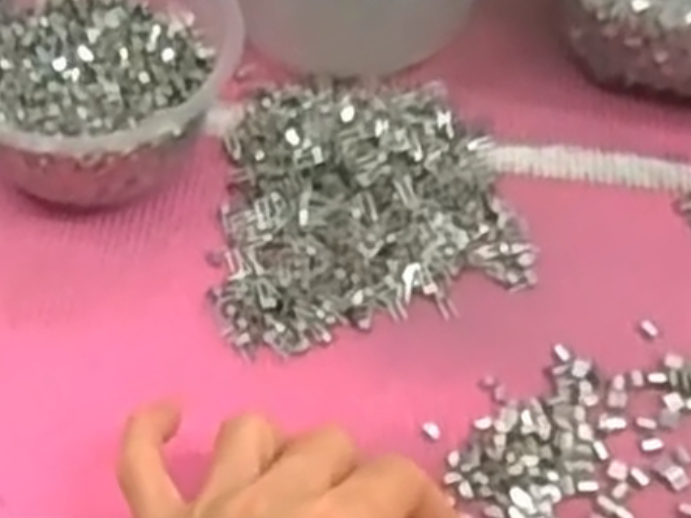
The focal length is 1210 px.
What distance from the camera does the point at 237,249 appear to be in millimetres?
456

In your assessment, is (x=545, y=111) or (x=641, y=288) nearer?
(x=641, y=288)

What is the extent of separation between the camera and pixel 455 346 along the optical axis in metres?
0.44

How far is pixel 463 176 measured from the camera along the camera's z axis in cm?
47.9

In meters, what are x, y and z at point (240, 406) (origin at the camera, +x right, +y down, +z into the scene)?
(-0.037, 0.052, 0.419)

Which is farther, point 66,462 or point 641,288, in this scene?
point 641,288

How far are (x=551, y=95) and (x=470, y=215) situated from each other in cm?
8.2

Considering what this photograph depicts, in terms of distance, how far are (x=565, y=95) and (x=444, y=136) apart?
0.221 ft

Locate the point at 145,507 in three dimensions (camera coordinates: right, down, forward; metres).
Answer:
(-0.059, 0.074, 0.351)

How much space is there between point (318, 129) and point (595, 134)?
0.393 ft

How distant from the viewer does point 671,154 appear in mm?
512

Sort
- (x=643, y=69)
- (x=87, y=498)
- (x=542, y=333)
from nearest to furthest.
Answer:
(x=87, y=498), (x=542, y=333), (x=643, y=69)

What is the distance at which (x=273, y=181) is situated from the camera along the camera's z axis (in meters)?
0.47

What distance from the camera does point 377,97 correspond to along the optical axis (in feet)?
1.63

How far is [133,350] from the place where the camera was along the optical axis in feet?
1.41

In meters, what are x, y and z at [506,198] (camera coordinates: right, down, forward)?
(0.062, -0.023, 0.481)

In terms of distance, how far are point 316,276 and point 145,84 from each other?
103 mm

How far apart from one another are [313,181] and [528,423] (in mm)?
123

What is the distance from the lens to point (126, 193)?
0.45 meters

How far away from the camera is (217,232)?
1.523 feet

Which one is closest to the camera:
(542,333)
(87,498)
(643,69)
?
(87,498)

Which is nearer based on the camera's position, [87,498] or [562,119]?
[87,498]

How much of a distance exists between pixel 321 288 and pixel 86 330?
88 mm
